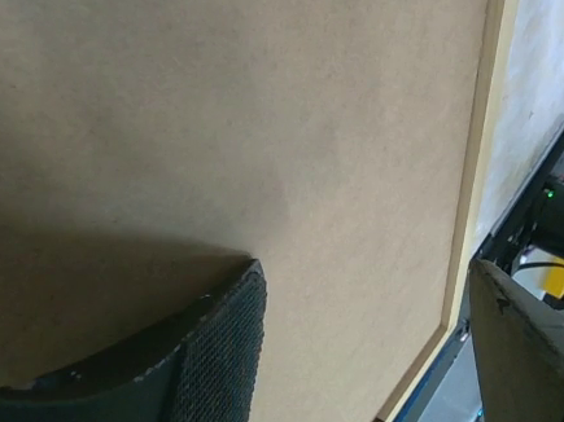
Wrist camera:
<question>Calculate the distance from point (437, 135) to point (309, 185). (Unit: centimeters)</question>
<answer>About 9.1 cm.</answer>
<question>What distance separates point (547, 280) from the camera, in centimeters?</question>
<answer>About 83.3 cm.</answer>
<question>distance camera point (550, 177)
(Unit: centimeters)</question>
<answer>About 46.3 cm.</answer>
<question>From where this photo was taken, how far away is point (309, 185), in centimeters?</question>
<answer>About 15.9 cm.</answer>
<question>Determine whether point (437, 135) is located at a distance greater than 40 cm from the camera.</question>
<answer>Nope.</answer>
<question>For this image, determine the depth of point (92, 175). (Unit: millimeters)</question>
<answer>About 101 mm.</answer>
